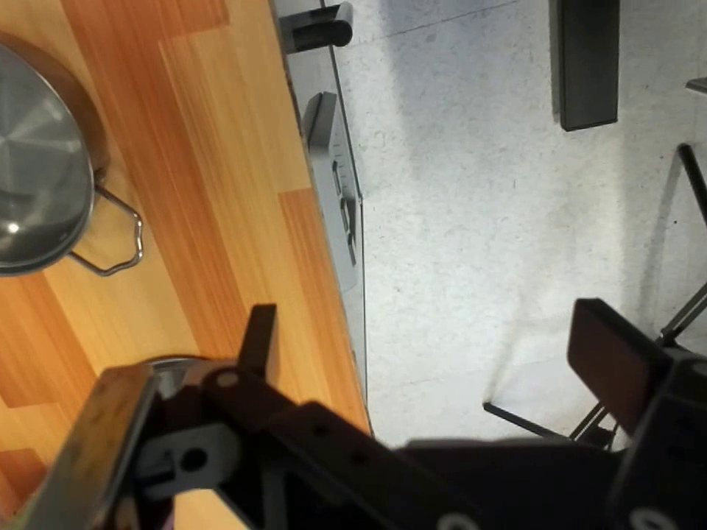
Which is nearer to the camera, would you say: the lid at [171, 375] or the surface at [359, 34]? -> That would be the lid at [171, 375].
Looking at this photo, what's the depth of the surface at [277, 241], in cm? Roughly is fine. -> Roughly 24 cm from the viewpoint.
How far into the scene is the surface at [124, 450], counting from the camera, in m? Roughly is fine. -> Maybe 0.09 m.
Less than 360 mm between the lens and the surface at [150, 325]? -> Yes
